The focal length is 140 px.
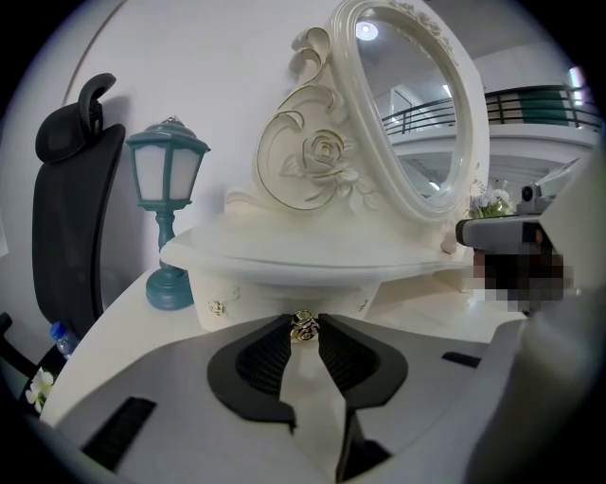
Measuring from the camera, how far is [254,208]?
18.8 cm

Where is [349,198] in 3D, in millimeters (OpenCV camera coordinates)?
(73, -68, 214)

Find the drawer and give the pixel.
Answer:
(276, 301)

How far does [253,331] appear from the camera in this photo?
0.241ft

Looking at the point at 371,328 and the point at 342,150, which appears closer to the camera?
the point at 371,328

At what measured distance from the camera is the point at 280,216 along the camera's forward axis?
20.1 cm

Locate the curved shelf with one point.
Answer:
[311,254]

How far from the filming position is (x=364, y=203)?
0.224 m

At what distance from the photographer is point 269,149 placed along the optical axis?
0.530 ft

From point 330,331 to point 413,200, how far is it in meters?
0.279

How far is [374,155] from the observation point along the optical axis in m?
0.186

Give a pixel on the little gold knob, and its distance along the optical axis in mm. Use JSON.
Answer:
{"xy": [304, 325], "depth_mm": 105}

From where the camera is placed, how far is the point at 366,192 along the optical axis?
0.218m

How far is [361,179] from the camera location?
0.208 meters

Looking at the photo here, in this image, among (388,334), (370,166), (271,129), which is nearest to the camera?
(388,334)

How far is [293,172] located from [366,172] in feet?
0.399

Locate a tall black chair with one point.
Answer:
[71, 198]

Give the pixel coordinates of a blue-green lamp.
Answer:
(167, 213)

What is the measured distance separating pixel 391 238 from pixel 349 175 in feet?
0.535

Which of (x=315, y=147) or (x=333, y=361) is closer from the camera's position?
(x=333, y=361)

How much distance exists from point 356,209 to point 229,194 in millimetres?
192

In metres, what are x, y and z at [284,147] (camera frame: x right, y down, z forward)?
(-0.025, -0.122, 0.165)

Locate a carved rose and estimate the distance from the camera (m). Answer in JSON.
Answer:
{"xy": [326, 152], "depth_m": 0.164}
